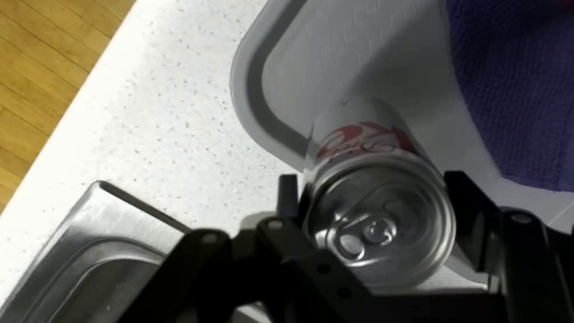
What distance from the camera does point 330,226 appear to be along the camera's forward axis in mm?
144

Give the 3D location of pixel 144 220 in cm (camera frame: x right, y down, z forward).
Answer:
(-11.4, 4.7, 34.1)

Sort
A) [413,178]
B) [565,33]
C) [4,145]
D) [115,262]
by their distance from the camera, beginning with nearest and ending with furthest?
[413,178]
[565,33]
[115,262]
[4,145]

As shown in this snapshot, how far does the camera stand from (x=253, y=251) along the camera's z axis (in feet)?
0.399

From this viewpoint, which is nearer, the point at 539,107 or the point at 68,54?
the point at 539,107

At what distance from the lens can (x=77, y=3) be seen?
3.574 ft

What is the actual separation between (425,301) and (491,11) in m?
0.226

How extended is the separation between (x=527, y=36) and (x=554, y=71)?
0.031 metres

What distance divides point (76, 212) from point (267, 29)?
209mm

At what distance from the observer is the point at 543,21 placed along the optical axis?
0.267 m

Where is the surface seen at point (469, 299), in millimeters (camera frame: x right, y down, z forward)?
(40, 30, 93)

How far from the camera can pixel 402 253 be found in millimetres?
145

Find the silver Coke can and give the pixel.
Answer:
[377, 225]

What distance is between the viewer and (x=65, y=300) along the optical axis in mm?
384

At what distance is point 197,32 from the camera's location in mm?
282

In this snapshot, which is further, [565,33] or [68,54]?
[68,54]

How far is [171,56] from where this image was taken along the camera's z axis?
0.946 feet

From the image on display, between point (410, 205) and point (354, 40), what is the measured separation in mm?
171
